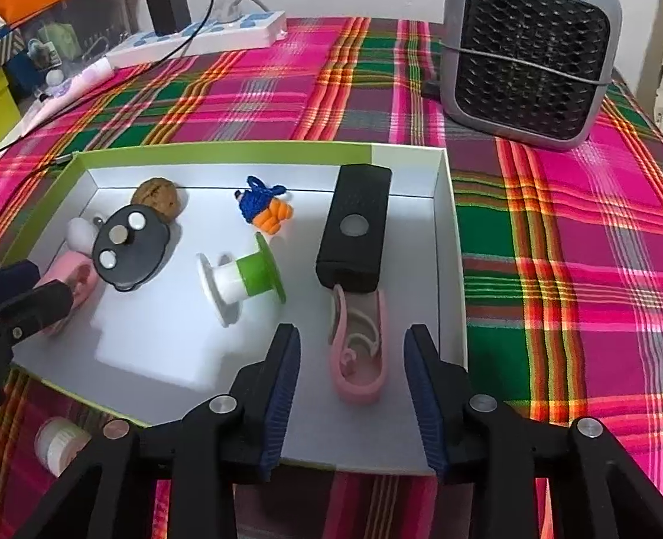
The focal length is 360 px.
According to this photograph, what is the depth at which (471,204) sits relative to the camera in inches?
7.61

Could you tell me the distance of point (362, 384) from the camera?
0.130 meters

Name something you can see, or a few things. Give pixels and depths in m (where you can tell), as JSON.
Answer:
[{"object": "small white jar", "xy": [58, 444]}, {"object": "grey fan heater", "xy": [527, 48], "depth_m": 0.165}, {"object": "black block", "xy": [356, 225], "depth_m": 0.158}, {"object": "black charger", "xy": [168, 9], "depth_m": 0.334}, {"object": "walnut", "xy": [159, 194], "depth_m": 0.184}]

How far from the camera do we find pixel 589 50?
5.73 inches

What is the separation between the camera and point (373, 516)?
0.112 metres

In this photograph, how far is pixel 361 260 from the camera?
150 mm

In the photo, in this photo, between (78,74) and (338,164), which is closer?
(338,164)

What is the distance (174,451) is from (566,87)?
0.258m

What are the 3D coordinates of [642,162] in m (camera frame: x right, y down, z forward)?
(0.262, -0.086, 0.214)

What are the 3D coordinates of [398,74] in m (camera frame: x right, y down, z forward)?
(0.059, -0.174, 0.289)

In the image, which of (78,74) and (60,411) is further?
(78,74)

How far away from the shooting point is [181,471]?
0.194 ft

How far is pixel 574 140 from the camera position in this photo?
0.643ft

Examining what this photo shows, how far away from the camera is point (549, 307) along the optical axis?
152 mm

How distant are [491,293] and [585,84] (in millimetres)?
148

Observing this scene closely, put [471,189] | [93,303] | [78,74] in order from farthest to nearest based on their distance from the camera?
[78,74]
[471,189]
[93,303]

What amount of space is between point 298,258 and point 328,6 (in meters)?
0.485

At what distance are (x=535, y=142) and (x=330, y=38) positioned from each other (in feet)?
0.879
